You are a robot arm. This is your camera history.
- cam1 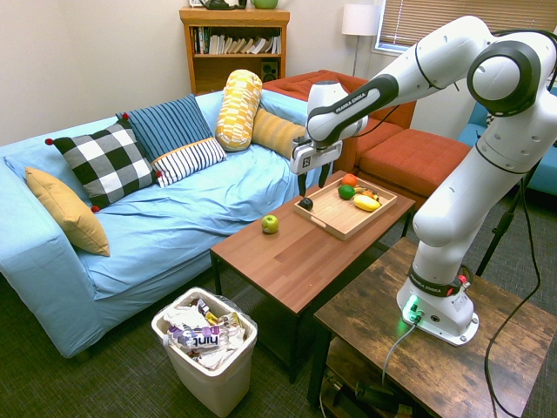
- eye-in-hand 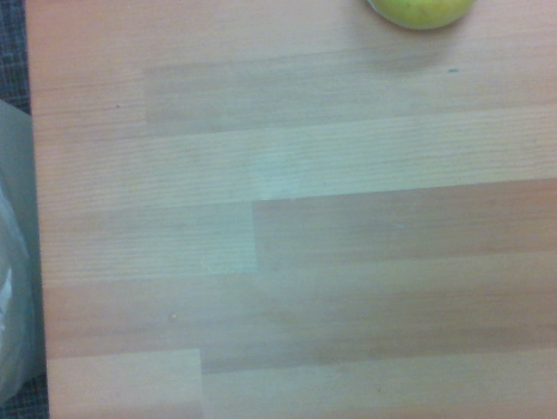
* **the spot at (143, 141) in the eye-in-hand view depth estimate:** 44.2 cm.
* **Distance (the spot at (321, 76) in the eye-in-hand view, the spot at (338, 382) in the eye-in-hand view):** 18.4 cm.
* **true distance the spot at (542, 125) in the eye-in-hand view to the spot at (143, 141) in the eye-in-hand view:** 23.9 cm.
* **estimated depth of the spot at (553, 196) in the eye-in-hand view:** 42.5 cm.
